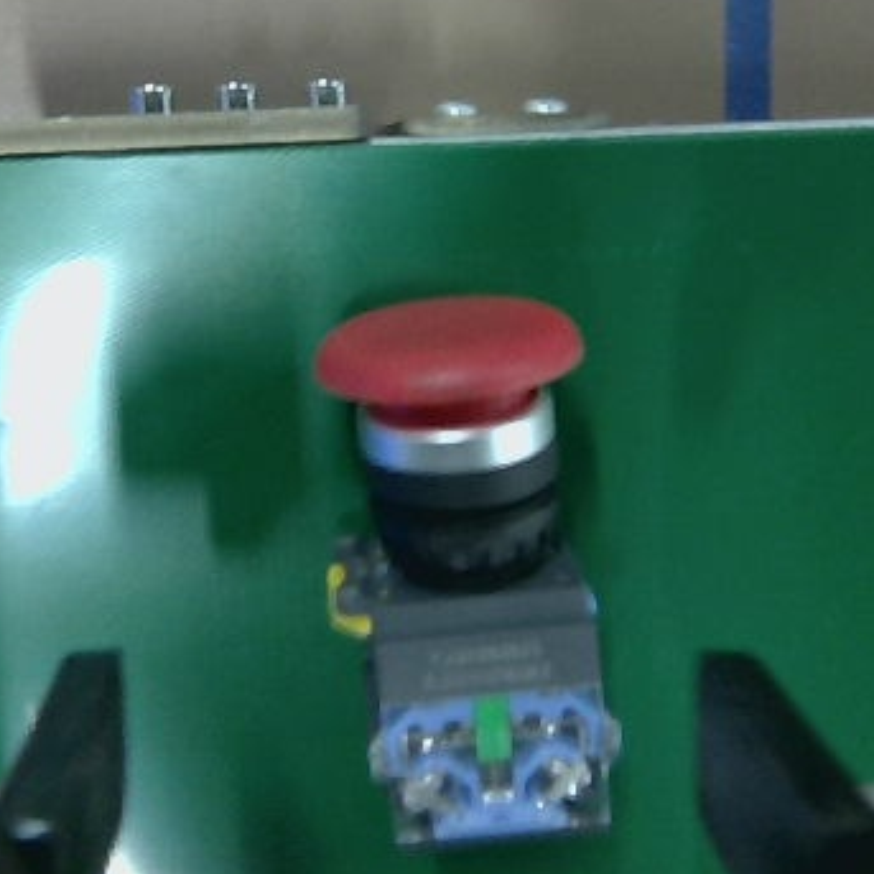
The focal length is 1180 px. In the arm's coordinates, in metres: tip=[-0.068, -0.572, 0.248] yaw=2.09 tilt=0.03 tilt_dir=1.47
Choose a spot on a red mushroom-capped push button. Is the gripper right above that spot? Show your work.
Red mushroom-capped push button: at (437, 363)
Going straight down, the gripper lands at: (400, 572)
Offset right in the image ≈ 0.007 m
Offset up in the image ≈ 0.038 m
Image right, in the arm's axes = (cos(yaw), sin(yaw)) = (cos(2.09), sin(2.09)) = (-0.496, 0.868)
Image up, in the arm's axes = (-sin(yaw), cos(yaw)) = (-0.868, -0.496)
Move = offset right × image right + offset up × image up = 0.007 × (-0.496, 0.868) + 0.038 × (-0.868, -0.496) = (-0.036, -0.013) m
New position = tip + move = (-0.068, -0.572) + (-0.036, -0.013) = (-0.104, -0.585) m
Length of the move = √((-0.036)² + (-0.013)²) = 0.038 m
Lined up (within 0.02 m)? 0.038 ≥ 0.02, so no
